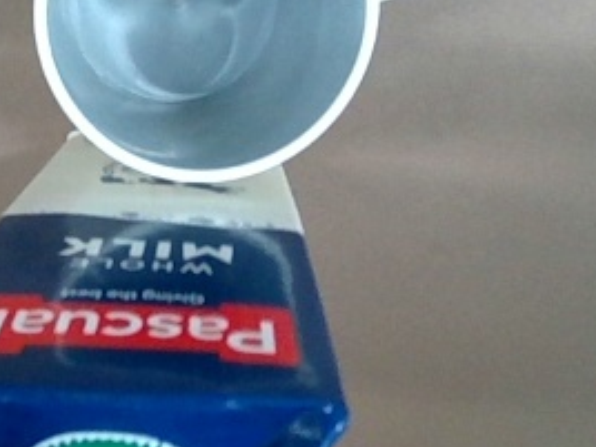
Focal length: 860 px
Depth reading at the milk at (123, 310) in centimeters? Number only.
14.6
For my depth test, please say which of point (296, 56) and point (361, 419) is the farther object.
point (361, 419)
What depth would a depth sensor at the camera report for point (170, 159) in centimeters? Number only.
21.7
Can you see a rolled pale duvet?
No.
